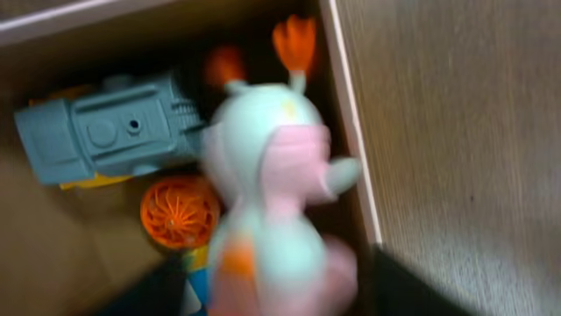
### Find the offset of the grey toy truck from the fingertip point, expressed in the gripper frame.
3.1 in left / 1.1 in up / 1.9 in forward

### Please report the left/right offset of the orange disc from the gripper.
2.5 in left

### What's the distance to the orange disc from the camera position?
about 7.1 in

